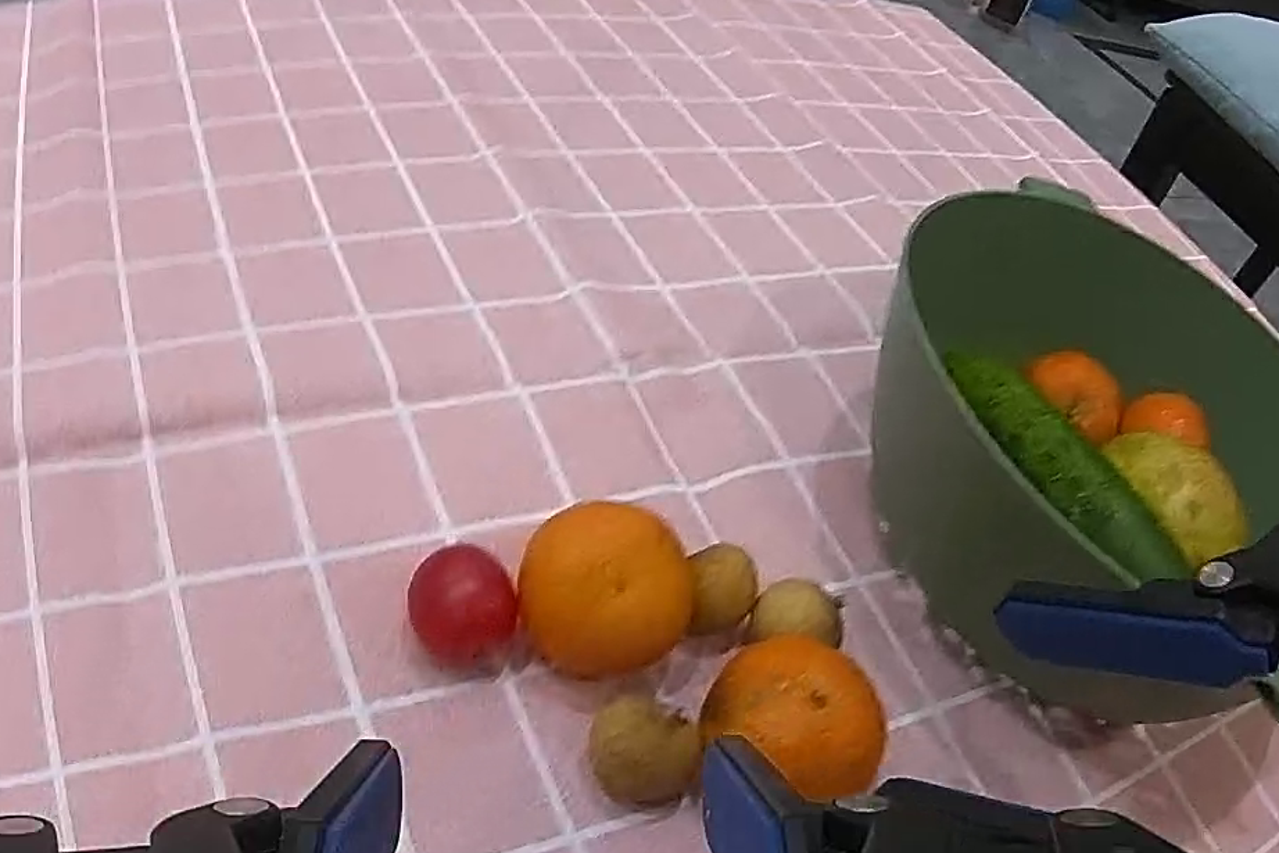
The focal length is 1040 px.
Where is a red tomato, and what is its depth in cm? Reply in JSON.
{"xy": [464, 613], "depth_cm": 24.6}
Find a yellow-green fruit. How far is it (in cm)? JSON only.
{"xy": [726, 581], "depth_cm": 26.6}
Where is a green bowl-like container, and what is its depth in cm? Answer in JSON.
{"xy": [1011, 275], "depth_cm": 33.7}
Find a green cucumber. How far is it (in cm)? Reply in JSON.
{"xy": [1073, 475], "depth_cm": 26.6}
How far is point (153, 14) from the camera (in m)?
0.450
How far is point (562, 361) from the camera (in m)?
0.337
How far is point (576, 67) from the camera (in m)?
0.478
